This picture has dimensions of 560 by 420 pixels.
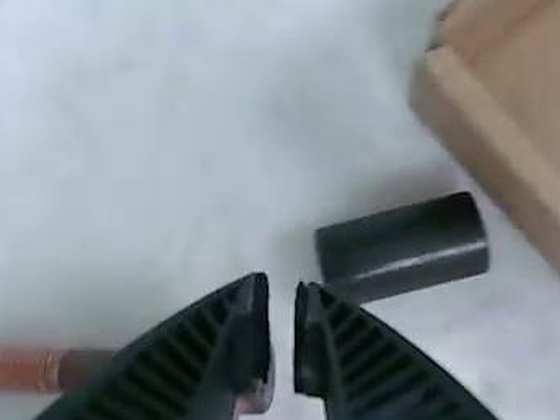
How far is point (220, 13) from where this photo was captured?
167mm

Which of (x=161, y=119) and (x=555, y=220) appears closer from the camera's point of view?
(x=555, y=220)

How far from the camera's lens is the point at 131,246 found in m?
0.166

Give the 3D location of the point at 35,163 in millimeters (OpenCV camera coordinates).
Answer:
(-55, -11, 168)

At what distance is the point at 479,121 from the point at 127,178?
7.9 centimetres

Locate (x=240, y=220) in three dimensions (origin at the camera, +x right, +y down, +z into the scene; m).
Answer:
(-0.009, 0.002, 0.164)

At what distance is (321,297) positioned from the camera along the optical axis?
0.123 m

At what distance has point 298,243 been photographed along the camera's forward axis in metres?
0.163

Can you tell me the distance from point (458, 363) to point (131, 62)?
9.9 centimetres

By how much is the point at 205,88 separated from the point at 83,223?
41mm

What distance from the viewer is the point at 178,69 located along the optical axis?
16.7 centimetres

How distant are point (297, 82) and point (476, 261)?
56 mm

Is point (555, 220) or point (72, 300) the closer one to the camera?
point (555, 220)

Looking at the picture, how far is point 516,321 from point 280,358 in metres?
0.052

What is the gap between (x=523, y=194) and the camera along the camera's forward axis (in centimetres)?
13.6

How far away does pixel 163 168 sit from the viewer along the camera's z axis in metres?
0.166

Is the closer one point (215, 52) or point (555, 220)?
point (555, 220)

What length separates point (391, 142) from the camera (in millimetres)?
163

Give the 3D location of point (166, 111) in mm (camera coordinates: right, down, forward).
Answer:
(-26, -22, 167)

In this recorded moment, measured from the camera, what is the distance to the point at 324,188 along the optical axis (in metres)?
0.163

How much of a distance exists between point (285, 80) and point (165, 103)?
28 mm
